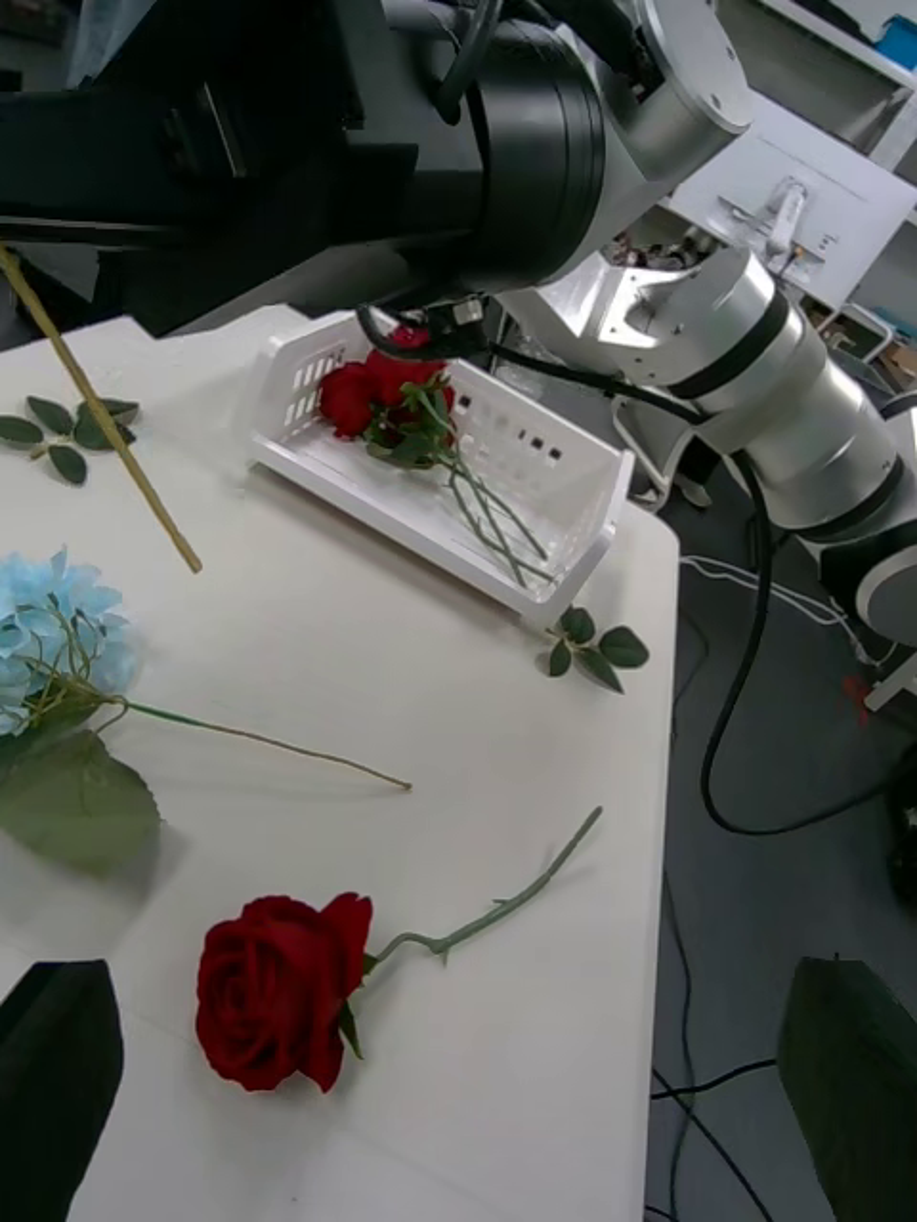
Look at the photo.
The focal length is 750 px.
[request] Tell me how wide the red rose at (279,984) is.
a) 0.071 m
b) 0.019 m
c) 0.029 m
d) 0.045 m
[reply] a) 0.071 m
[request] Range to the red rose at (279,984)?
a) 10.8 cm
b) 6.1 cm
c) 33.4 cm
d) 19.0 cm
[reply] c) 33.4 cm
